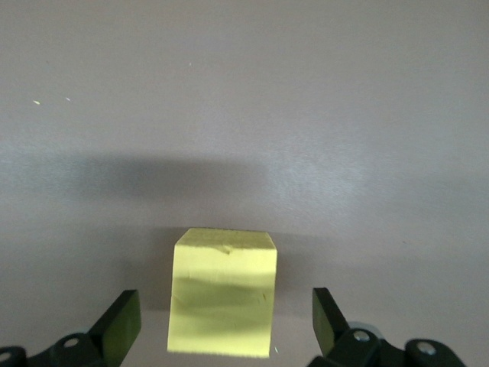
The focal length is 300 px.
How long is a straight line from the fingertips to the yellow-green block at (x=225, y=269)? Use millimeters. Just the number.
15
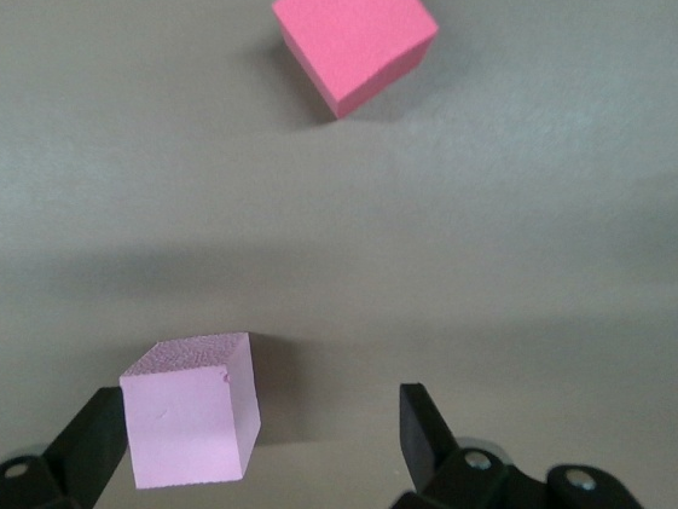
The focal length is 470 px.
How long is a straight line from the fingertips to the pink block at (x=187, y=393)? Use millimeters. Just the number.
89
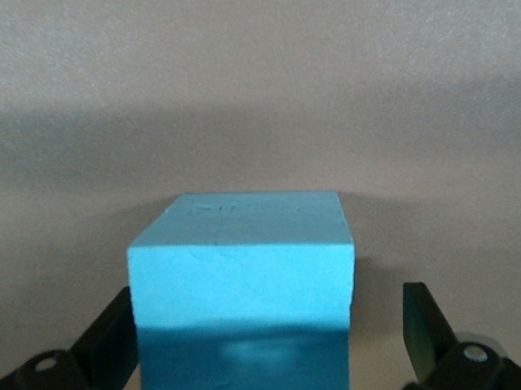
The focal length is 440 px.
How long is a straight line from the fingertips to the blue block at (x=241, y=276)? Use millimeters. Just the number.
57
